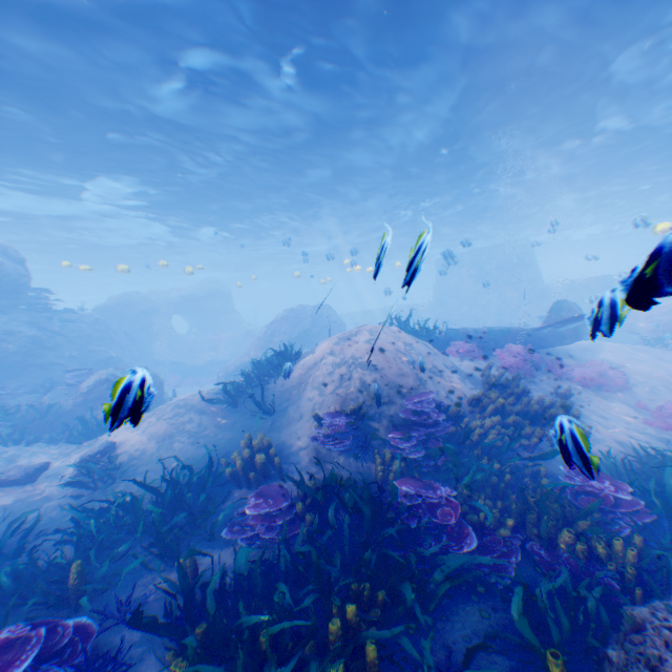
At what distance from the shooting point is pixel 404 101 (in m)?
13.5

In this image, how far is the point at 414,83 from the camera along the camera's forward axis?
1253 cm

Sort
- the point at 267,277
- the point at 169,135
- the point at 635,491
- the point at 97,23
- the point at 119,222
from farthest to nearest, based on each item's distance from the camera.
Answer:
1. the point at 267,277
2. the point at 119,222
3. the point at 169,135
4. the point at 97,23
5. the point at 635,491

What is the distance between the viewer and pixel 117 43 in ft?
33.0

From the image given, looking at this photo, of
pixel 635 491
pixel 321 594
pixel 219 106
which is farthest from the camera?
pixel 219 106

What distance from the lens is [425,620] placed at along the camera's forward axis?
4262mm

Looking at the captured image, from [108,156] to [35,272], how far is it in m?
33.6

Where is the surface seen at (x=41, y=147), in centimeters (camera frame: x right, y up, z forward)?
(-1314, 841, 1499)

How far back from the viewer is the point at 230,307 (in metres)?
37.6

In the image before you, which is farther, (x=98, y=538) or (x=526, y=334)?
(x=526, y=334)

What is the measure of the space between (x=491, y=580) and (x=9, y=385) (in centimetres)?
1807

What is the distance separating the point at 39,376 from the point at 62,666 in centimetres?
1689

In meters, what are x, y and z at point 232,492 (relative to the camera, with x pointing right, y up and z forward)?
(-2.19, -3.32, 7.11)

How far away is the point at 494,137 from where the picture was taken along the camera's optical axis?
16578mm

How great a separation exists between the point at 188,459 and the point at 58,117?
1439 centimetres

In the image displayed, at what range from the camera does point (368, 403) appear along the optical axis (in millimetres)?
8242

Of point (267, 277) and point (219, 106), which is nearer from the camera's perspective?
point (219, 106)

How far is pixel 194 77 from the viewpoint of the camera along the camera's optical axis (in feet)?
37.9

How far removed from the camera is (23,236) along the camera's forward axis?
1049 inches

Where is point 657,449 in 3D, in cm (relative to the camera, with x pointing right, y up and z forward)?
(703, -249, 734)

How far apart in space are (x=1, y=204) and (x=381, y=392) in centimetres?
2644

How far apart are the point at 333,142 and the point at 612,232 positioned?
3876 centimetres

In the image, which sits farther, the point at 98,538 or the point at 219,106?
the point at 219,106
